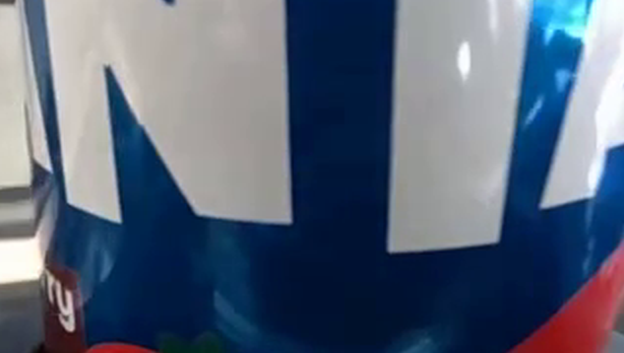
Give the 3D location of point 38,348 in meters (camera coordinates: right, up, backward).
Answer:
(-0.033, -0.021, -0.073)

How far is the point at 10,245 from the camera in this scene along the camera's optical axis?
7.35 inches

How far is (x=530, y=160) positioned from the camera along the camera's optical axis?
0.182 ft

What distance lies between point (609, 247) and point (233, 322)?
0.118ft

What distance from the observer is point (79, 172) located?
58 millimetres

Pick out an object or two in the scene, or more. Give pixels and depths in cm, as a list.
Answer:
- can (359, 176): 5.3 cm

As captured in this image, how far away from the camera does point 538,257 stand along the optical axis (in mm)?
59

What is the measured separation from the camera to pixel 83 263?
2.37 inches

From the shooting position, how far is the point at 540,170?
0.184ft

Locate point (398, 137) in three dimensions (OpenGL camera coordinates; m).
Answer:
(0.007, 0.003, -0.052)

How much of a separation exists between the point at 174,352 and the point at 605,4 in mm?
47

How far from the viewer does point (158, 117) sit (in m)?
0.053

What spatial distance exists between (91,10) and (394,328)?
0.038 meters

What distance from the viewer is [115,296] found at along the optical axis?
5.9 centimetres
